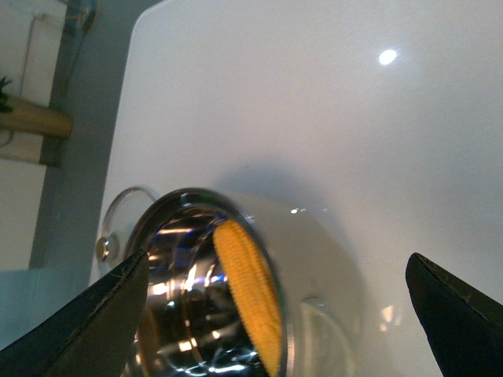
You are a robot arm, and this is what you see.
[request] Left or right: which way must the jaws travel to line up with the pot at column 282, row 331?
[reply] right
[request] Left or right: which way must the jaws travel to line up with the corn at column 247, row 301?
[reply] left
[request] in gripper-cam coordinates, is the corn at column 247, row 301 an up move or a down move?
[reply] down
